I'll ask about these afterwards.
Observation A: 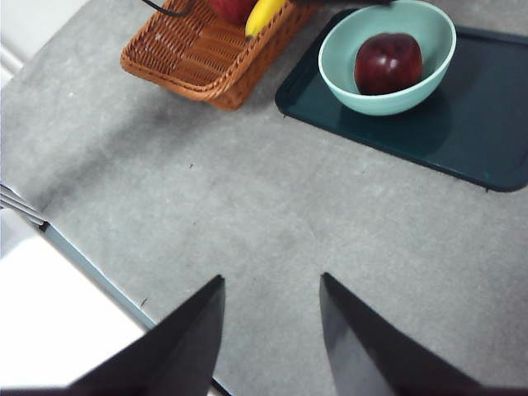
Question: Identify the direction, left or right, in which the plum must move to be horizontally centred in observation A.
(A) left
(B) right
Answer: (A) left

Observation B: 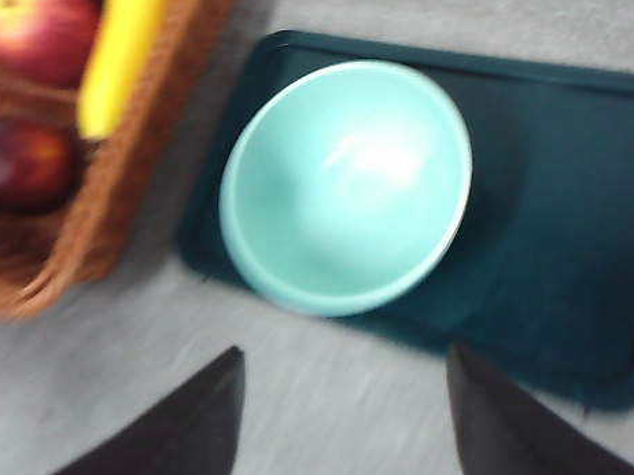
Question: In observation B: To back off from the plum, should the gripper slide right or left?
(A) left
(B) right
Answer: (B) right

